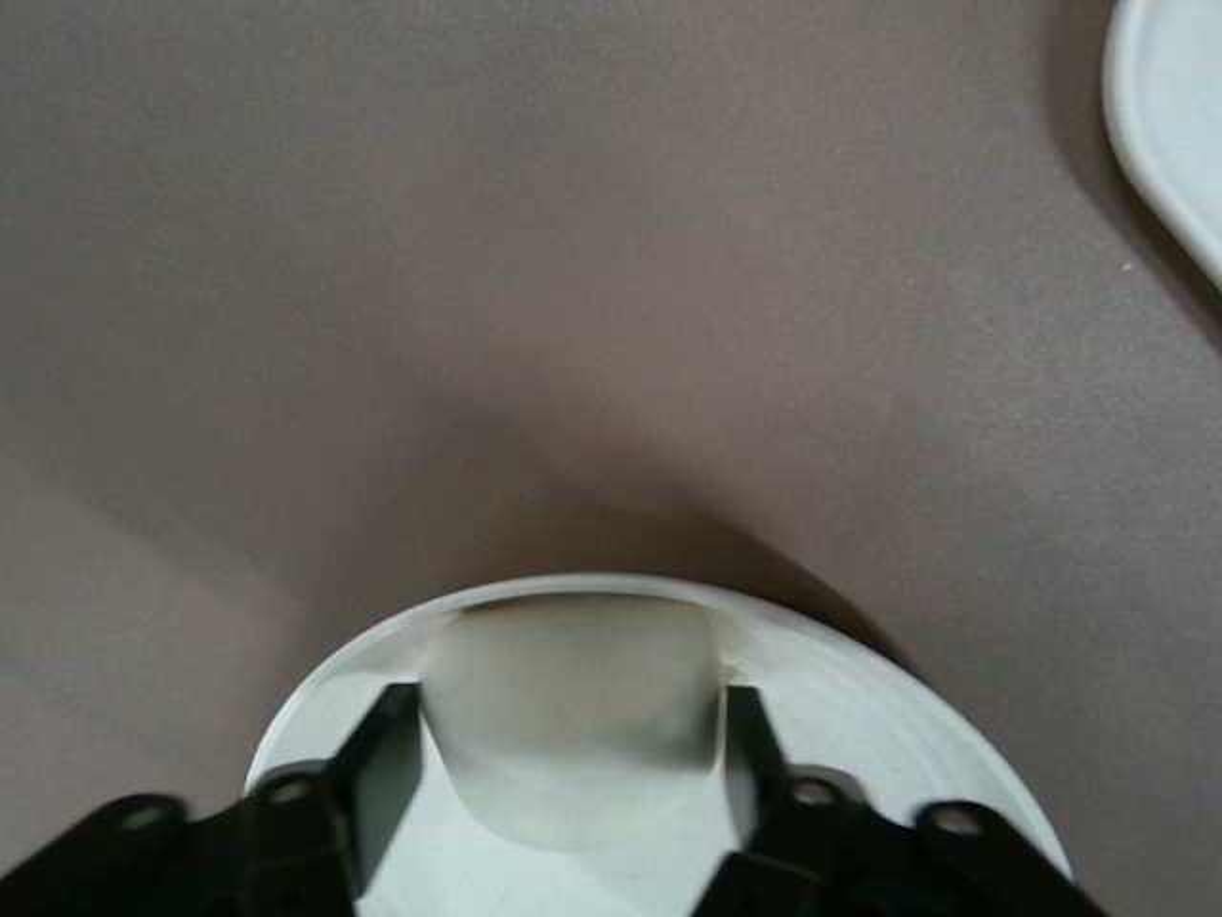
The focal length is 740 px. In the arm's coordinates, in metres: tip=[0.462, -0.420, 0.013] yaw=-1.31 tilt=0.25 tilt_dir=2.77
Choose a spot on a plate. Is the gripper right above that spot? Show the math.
Plate: pixel (846, 711)
Spot straight below the gripper: (570, 746)
Gap right in the image ≈ 0.059 m
Gap up in the image ≈ 0.009 m
Image right, in the arm's axes = (cos(yaw), sin(yaw)) = (cos(-1.31), sin(-1.31)) = (0.258, -0.966)
Image up, in the arm's axes = (-sin(yaw), cos(yaw)) = (0.966, 0.258)
Move = gap right · image right + gap up · image up = 0.059 · (0.258, -0.966) + 0.009 · (0.966, 0.258) = (0.024, -0.055) m
Goal = tip + move = (0.462, -0.420) + (0.024, -0.055) = (0.486, -0.475) m
Distance to move = √(0.024² + (-0.055)²) = 0.060 m
Lined up (within 0.02 m)? 0.060 ≥ 0.02, so no
